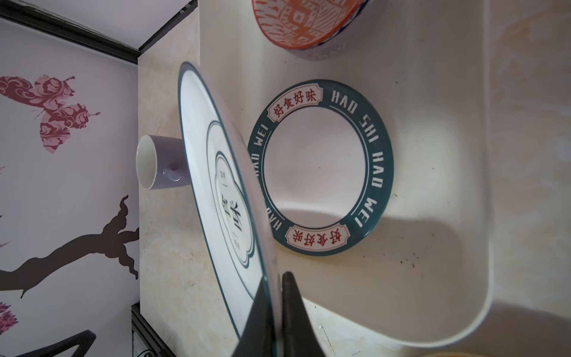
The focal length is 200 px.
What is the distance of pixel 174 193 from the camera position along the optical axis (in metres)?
0.455

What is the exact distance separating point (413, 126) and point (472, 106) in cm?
3.8

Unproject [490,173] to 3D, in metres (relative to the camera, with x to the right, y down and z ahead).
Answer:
(0.157, 0.002, 0.148)

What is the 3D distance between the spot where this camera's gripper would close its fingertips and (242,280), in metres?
0.071

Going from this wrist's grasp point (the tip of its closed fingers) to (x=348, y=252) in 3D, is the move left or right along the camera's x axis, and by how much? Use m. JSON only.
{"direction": "right", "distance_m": 0.075}

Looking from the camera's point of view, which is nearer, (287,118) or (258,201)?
(258,201)

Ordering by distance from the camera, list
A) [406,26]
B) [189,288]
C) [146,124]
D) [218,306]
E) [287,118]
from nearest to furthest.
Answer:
[406,26]
[287,118]
[218,306]
[189,288]
[146,124]

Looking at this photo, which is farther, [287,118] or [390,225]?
[287,118]

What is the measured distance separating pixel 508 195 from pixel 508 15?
4.68 inches

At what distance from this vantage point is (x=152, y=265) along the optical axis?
535mm

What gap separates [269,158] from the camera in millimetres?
277

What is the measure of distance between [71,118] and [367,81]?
708 mm

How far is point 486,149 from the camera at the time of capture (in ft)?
0.489

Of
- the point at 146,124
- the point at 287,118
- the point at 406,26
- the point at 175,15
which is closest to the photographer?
the point at 406,26

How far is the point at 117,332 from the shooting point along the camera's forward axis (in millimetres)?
615

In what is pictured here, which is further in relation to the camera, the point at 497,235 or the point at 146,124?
the point at 146,124

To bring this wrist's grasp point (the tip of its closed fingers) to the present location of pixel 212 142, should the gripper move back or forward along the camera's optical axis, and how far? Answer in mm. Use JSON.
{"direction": "forward", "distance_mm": 56}

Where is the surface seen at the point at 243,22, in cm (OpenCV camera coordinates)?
(-5.2, -20.3, 29.3)

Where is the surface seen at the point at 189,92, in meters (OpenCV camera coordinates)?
(-0.068, -0.055, 0.151)

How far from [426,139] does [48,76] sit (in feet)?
2.562

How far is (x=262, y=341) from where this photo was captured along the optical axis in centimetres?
5.8

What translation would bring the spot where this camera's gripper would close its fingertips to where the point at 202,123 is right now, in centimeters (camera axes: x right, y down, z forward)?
(-5.8, -8.5, 6.1)

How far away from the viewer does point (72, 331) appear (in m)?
0.538

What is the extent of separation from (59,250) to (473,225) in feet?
2.666

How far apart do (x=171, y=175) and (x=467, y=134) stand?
35.4 cm

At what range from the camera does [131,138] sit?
622mm

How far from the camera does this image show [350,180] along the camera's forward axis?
0.684ft
